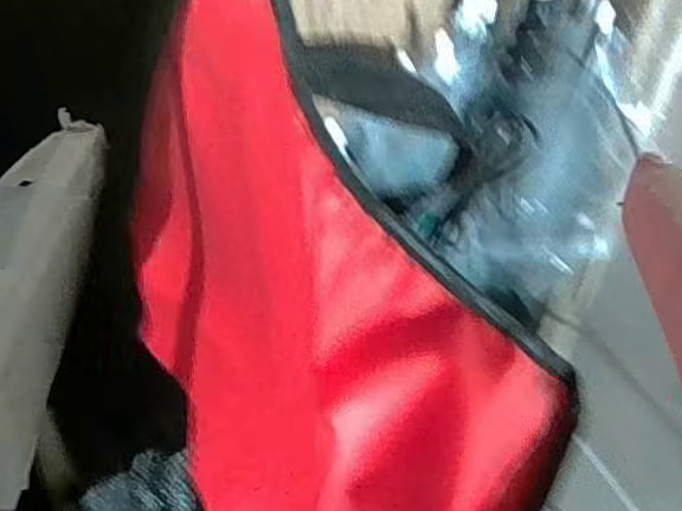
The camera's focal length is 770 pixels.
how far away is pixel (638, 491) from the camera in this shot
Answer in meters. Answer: 0.732 meters from the camera.
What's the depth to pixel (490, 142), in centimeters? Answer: That's 40.1 centimeters.
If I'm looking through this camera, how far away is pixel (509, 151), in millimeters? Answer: I'd say 412 millimeters.
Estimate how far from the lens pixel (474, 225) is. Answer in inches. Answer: It's about 18.2 inches away.
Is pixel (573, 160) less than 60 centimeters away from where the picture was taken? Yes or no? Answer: Yes.
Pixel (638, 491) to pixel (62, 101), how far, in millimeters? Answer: Roughly 654 millimeters.
